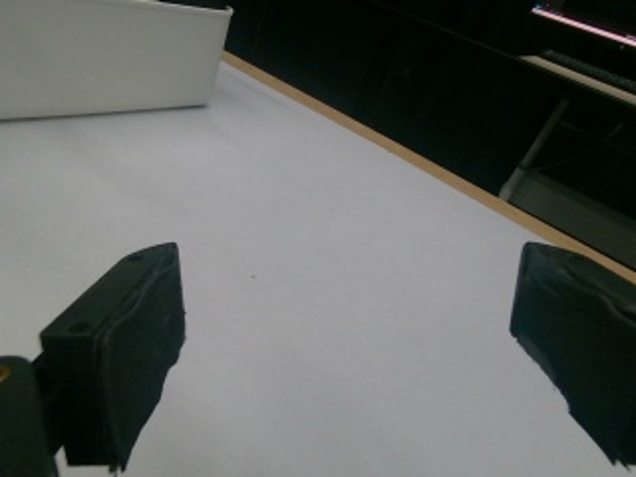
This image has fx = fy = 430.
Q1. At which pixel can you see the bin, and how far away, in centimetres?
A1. (x=46, y=60), 30.2 centimetres

